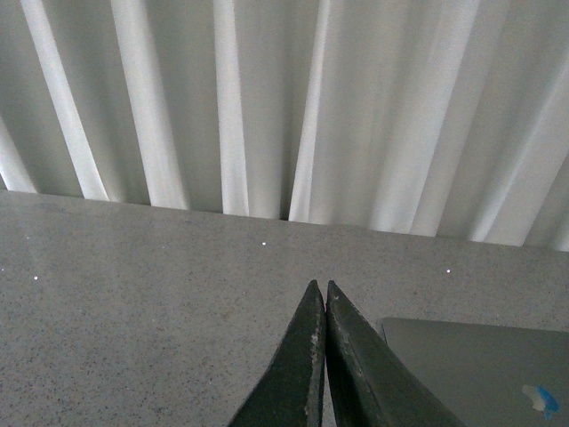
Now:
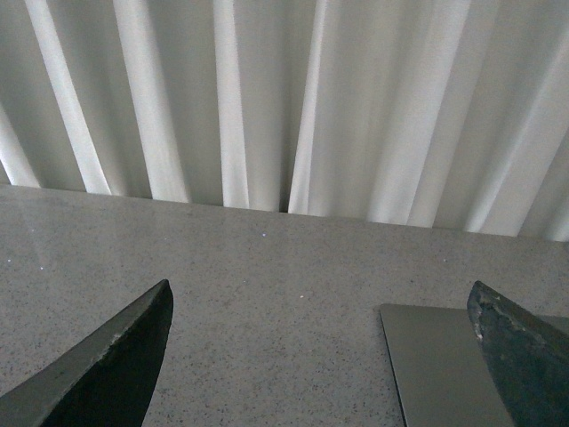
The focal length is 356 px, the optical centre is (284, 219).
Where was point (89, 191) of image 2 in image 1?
[86, 197]
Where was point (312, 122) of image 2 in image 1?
[314, 129]
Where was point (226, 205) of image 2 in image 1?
[225, 212]
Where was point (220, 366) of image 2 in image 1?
[218, 383]
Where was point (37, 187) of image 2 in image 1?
[34, 192]
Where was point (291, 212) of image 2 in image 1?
[291, 219]
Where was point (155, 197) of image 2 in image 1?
[153, 204]
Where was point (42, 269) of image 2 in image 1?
[36, 278]
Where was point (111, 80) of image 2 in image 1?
[109, 85]
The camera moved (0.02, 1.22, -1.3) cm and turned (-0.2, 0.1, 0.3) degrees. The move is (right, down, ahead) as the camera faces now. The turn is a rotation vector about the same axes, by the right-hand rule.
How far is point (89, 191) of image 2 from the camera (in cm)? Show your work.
Match in image 1: (86, 197)
Lens distortion: small
Without the rotation = (86, 197) rotated by (0.2, -0.1, -0.3) degrees = (85, 197)
Parallax in y = 197 − 191 = 6 px, too small to triangulate
Depth by eye ≈ 72.7 cm
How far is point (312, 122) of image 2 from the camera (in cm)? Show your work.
Match in image 1: (314, 129)
Lens distortion: small
Without the rotation = (314, 129) rotated by (0.2, -0.1, -0.3) degrees = (313, 128)
Parallax in y = 128 − 122 = 6 px, too small to triangulate
Depth by eye ≈ 56.2 cm
